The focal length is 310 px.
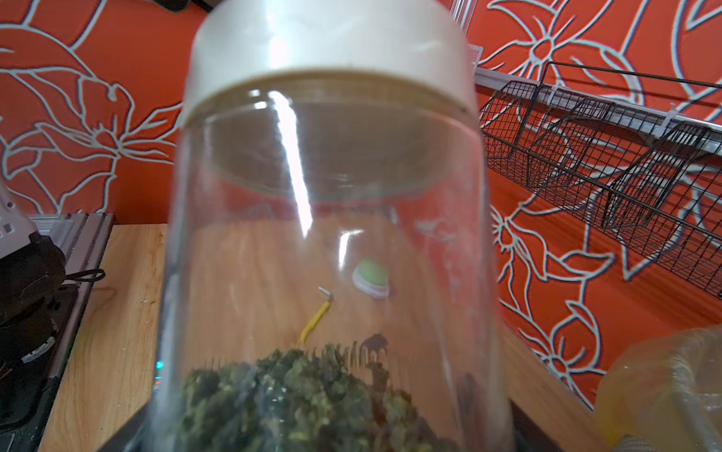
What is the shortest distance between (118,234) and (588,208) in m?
0.850

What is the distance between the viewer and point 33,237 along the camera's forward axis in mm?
313

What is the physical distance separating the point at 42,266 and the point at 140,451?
41.4cm

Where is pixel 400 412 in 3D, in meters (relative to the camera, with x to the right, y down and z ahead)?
(0.008, 0.037, 0.070)

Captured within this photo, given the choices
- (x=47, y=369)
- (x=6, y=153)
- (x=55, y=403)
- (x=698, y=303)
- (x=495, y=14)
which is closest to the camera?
(x=55, y=403)

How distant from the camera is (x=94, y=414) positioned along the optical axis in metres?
0.332

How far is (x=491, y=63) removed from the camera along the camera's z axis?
0.691m

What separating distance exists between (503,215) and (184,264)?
70.3 cm

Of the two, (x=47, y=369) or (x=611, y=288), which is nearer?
(x=47, y=369)

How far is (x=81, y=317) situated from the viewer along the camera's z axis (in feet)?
1.375

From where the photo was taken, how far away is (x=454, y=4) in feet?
2.392

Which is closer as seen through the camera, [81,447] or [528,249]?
[81,447]

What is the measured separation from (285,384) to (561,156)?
2.118ft

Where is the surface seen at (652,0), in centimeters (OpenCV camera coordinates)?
(40.2, -29.3, 46.6)

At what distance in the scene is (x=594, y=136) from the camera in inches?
20.60

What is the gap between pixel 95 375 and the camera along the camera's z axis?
0.363 m

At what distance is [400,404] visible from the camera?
0.230 ft
